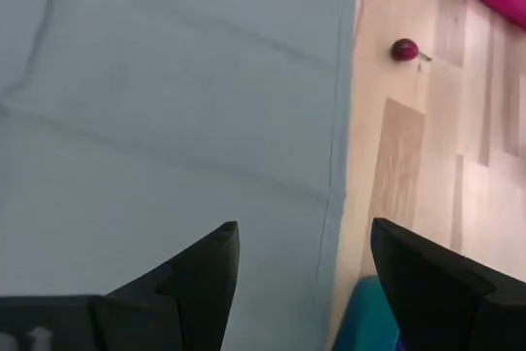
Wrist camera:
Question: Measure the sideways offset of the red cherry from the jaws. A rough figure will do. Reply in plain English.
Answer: The lateral move that lines the hand up with the red cherry is 4 inches right.

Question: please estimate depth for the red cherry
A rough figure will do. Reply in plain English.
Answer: The distance from the camera to the red cherry is 12 inches.

